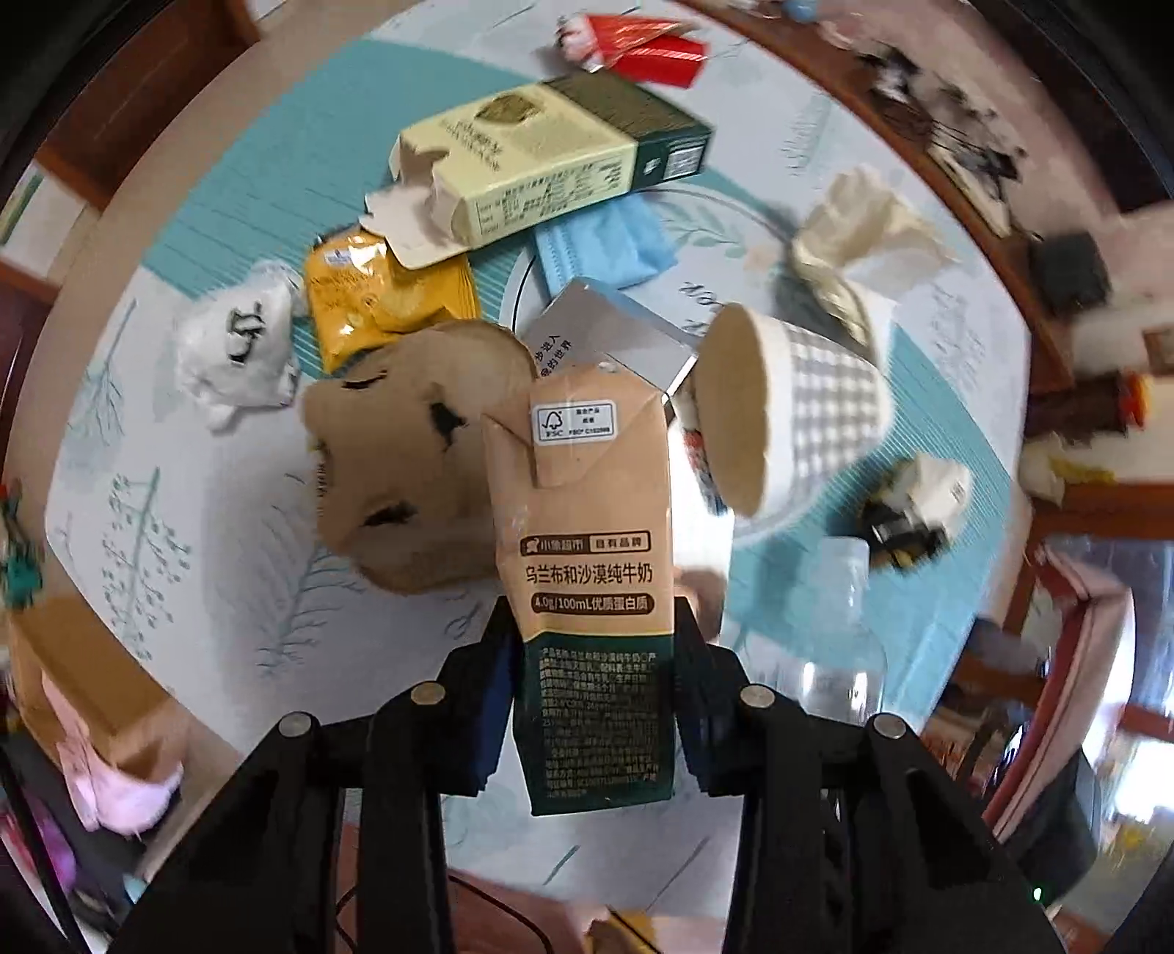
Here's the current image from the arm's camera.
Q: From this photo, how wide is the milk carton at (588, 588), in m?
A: 0.035
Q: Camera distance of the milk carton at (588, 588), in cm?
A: 9.4
